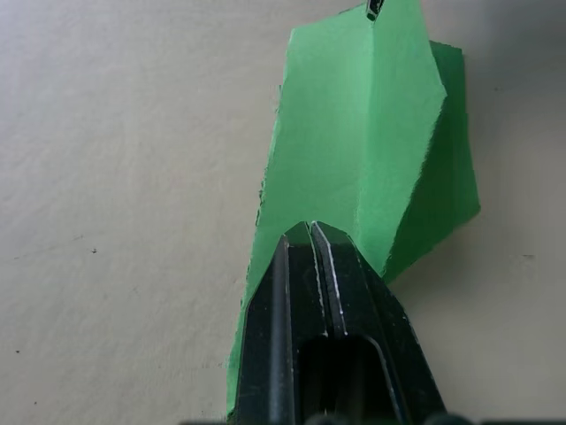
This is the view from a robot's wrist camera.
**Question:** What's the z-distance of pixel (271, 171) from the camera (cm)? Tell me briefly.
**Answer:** From the viewpoint of this photo, pixel (271, 171) is 11.8 cm away.

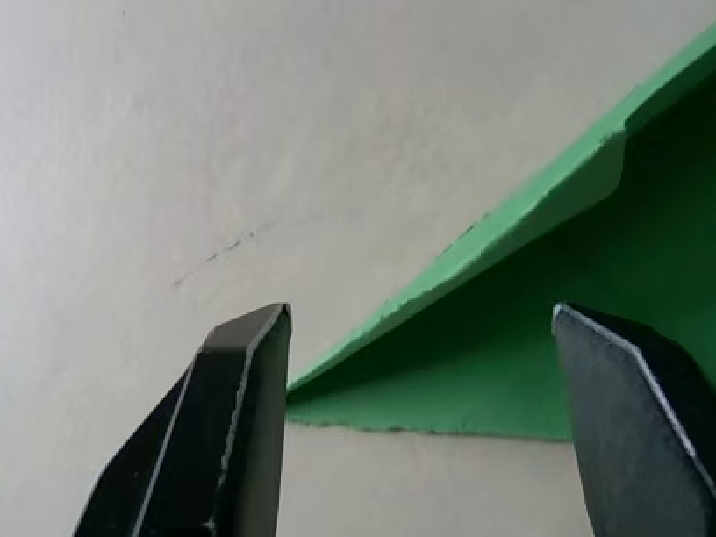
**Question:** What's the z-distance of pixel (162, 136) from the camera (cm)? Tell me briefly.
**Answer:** From the viewpoint of this photo, pixel (162, 136) is 19.8 cm away.

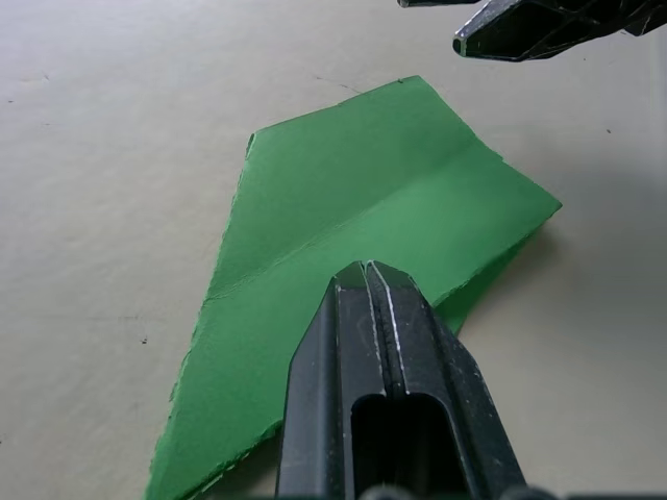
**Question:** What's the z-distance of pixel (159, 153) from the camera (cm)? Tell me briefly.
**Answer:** From the viewpoint of this photo, pixel (159, 153) is 12.9 cm away.

